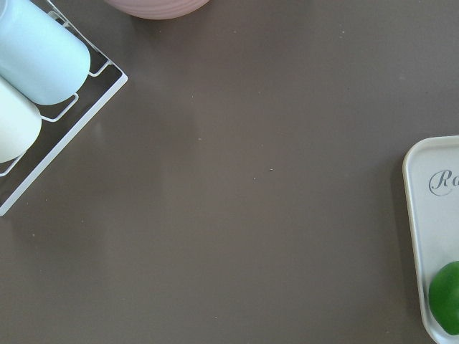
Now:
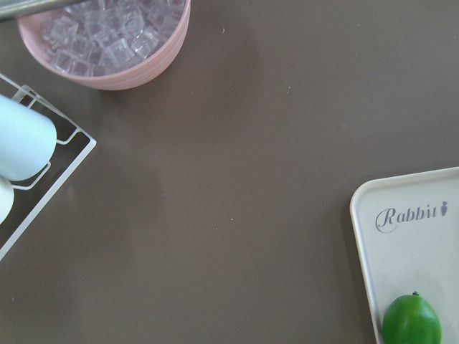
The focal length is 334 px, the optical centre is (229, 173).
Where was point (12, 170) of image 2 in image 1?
[41, 91]
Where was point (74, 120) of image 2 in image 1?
[105, 52]
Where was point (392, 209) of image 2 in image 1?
[448, 171]
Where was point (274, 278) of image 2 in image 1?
[313, 235]
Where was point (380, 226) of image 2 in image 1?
[434, 188]
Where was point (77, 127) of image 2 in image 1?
[108, 60]
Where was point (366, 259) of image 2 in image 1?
[415, 222]
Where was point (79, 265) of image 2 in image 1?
[104, 207]
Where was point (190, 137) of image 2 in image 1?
[231, 79]
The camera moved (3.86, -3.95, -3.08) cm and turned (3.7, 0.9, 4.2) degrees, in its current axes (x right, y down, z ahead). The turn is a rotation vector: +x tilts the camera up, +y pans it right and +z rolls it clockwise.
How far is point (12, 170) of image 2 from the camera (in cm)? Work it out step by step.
Same point in image 1: (41, 91)
Lens distortion: small
Corrected for the turn = (41, 91) rotated by (-3.7, -0.9, -4.2) degrees = (32, 127)
Shift in y = 127 − 170 = -43 px
Pixels from centre = 127 − 173 = -46 px
Depth = (focal length × move down − pixels from centre × move ahead) ÷ shift = (334 × (-3.95) − (-46) × (-3.08)) ÷ (-43) = (-1319.3 − 141.68) ÷ (-43) = -1460.98 ÷ (-43) = 34.0 cm
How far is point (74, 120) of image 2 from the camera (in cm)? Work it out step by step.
Same point in image 1: (105, 52)
Lens distortion: small
Corrected for the turn = (105, 52) rotated by (-3.7, -0.9, -4.2) degrees = (94, 85)
Shift in y = 85 − 120 = -35 px
Pixels from centre = 85 − 173 = -88 px
Depth = (focal length × move down − pixels from centre × move ahead) ÷ shift = (334 × (-3.95) − (-88) × (-3.08)) ÷ (-35) = (-1319.3 − 271.04) ÷ (-35) = -1590.34 ÷ (-35) = 45.4 cm
